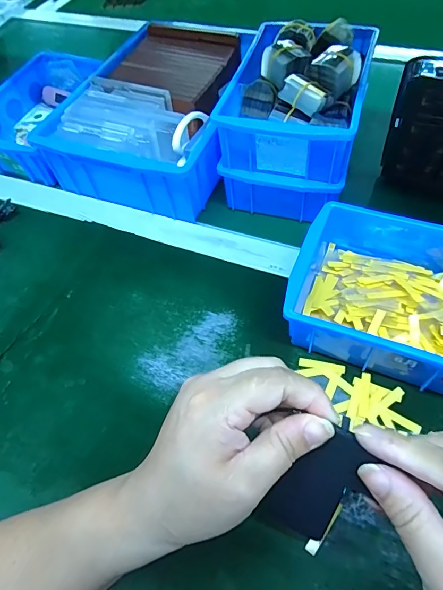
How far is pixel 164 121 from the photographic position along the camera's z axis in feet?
1.51

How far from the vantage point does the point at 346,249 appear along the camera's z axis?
40.5cm

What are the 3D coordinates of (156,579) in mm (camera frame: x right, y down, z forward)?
(-45, 197, 273)

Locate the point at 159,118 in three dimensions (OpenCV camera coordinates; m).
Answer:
(-0.072, -0.204, 0.457)

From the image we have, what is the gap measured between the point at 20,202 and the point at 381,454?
1.624 feet

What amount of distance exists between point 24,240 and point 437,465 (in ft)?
1.55

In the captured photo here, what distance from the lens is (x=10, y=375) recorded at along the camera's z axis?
1.210 feet

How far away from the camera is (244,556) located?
27.7cm

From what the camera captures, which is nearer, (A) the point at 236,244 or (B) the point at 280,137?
(B) the point at 280,137

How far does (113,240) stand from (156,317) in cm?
12.2

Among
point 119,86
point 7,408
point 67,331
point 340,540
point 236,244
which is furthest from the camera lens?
point 119,86

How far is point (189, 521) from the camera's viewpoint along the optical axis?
18.1 centimetres

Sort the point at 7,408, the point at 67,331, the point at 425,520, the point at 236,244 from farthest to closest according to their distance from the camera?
the point at 236,244 → the point at 67,331 → the point at 7,408 → the point at 425,520

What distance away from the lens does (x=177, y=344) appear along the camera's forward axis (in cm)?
37.6

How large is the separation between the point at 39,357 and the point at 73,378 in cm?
4.3

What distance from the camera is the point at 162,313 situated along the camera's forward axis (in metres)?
0.40

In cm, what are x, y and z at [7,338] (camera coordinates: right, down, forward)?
(-21.3, 4.4, 39.2)

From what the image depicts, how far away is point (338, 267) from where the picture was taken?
0.38m

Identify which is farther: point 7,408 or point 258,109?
point 258,109

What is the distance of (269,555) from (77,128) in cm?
46.6

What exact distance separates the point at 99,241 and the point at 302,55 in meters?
0.29

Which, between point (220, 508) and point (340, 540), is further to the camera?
point (340, 540)

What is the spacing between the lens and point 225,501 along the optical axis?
177mm
